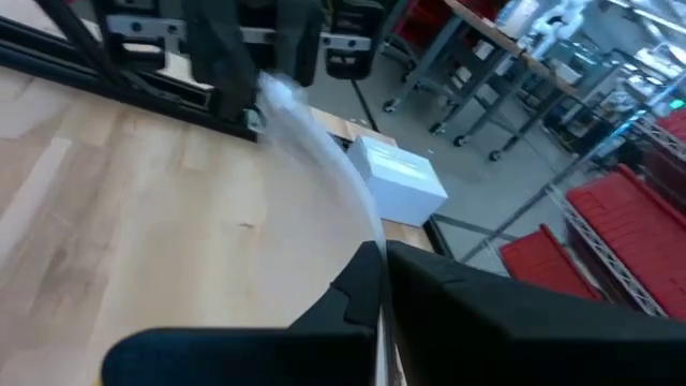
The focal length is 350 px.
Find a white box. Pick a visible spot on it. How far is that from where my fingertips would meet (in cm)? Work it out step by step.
Where the fingertips would meet: pixel (378, 254), depth ≈ 10.9 cm
White box: pixel (399, 175), depth ≈ 54.2 cm
Ahead = object depth − fingertip depth = 54.2 − 10.9 = 43.3 cm
Right of the fingertips ≈ 7.4 cm
Down from the fingertips ≈ -4.9 cm
Distance = √(ahead² + right² + down²) = √(43.3² + 7.4² + (-4.9)²) = 44.2 cm
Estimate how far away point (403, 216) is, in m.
0.589
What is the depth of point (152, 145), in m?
0.434
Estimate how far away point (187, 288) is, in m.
0.329
